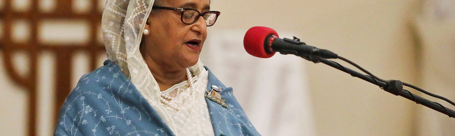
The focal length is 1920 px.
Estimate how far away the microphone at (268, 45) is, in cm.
395.8
